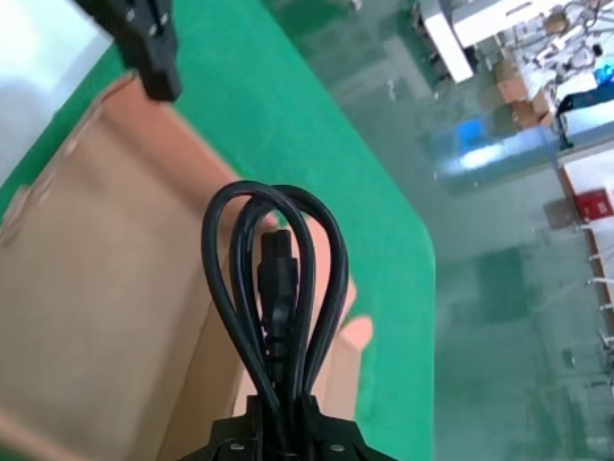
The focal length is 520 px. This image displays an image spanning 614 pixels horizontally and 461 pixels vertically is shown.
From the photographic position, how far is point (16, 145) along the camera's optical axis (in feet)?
1.132

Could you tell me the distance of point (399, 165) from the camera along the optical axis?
3.418 meters

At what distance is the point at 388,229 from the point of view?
2.492 feet

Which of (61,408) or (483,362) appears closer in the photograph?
(61,408)

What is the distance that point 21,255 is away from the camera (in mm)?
311

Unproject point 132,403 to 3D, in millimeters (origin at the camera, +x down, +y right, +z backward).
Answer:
(118, -119, -345)

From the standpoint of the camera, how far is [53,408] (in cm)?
30.1

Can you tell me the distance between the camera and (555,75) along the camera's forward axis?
6.268 metres

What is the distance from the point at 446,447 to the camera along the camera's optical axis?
94.28 inches

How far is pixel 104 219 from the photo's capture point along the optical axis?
1.212 feet

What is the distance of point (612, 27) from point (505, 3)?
2.370m

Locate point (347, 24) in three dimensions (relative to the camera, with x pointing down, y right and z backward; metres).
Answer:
(-1.420, 0.278, -3.585)

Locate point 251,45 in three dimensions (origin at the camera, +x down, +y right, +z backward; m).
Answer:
(-0.222, -0.067, -0.616)

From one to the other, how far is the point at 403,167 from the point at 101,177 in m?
3.211

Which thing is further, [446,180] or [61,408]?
[446,180]

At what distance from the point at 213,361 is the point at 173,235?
4.25 inches

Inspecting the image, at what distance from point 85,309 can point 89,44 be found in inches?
9.44

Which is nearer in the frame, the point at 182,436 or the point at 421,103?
the point at 182,436

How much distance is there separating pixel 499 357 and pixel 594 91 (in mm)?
4259

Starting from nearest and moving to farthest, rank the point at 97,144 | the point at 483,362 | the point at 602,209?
the point at 97,144 < the point at 483,362 < the point at 602,209

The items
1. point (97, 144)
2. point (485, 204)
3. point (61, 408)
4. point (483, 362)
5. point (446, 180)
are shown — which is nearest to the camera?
point (61, 408)

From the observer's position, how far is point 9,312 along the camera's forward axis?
0.295m

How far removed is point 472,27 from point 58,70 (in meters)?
4.655
